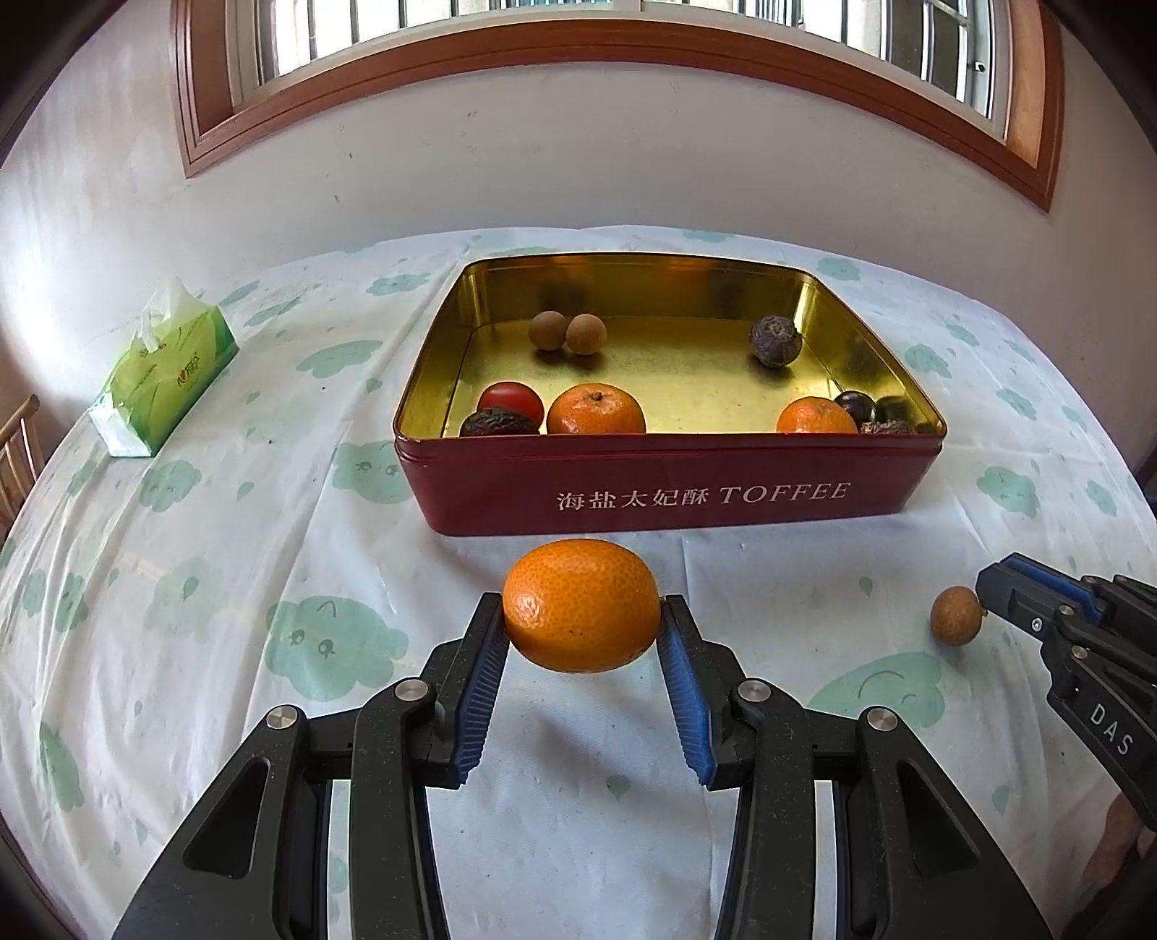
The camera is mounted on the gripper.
Making a collage where they overlap and the real depth order is kept, which of the red tomato-like fruit @ (515, 396) or the mandarin @ (580, 601) goes behind?
Answer: the red tomato-like fruit
Would the mandarin @ (580, 601) need a longer hook than the red tomato-like fruit @ (515, 396) to pull it in to the camera?
Answer: no
A mislabeled point sits on the dark wrinkled ball @ (773, 340) although it was supposed to mark the mandarin @ (580, 601). Is the mistake an offset to the right or left?
Answer: right
If this photo were flipped upside down, would the mandarin @ (580, 601) appear below the red tomato-like fruit @ (515, 396)?
Answer: no
Should I tell a person facing the camera to turn to their right from the dark wrinkled ball @ (773, 340) to find the red tomato-like fruit @ (515, 396)?
Answer: yes
